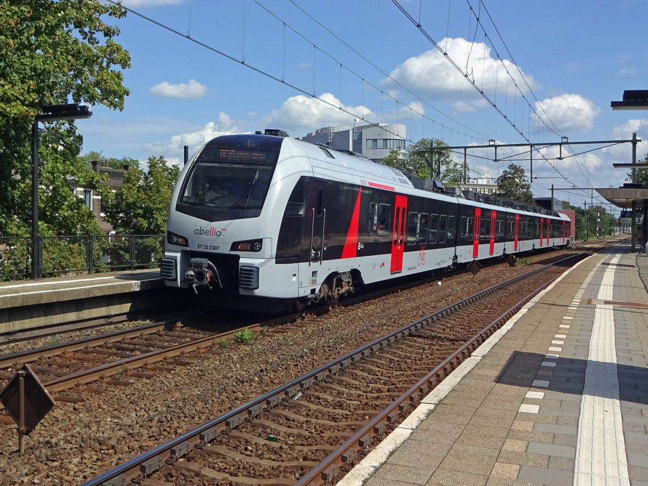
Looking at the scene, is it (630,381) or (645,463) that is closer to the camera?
(645,463)

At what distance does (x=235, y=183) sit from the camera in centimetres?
1162

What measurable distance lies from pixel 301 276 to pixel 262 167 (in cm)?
209

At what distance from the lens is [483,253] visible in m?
27.6

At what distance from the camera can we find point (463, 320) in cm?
1366

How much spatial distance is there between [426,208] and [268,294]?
9.05 m

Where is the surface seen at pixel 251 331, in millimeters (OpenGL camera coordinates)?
(-1266, -1535, -11368)

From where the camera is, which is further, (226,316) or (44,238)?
(44,238)

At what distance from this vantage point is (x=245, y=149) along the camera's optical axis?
39.1 feet

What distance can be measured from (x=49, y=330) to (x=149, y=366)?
3.43 metres

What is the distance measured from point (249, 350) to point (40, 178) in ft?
39.6

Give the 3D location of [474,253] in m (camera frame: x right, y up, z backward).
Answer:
(5.93, -0.42, -25.87)

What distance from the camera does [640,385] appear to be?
7.92m

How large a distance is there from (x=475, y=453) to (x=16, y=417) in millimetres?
3865

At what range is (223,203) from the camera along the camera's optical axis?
456 inches

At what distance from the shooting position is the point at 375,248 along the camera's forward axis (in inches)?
599

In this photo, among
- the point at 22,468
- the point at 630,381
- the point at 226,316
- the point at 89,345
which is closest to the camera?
the point at 22,468

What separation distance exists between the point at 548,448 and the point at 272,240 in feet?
21.2

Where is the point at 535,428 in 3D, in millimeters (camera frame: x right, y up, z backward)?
(1975, -1729, -6097)

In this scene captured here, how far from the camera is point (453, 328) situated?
12577 millimetres

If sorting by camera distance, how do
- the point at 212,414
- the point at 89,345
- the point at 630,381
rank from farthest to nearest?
the point at 89,345, the point at 630,381, the point at 212,414

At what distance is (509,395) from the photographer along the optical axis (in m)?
7.32

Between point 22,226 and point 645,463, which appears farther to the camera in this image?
point 22,226
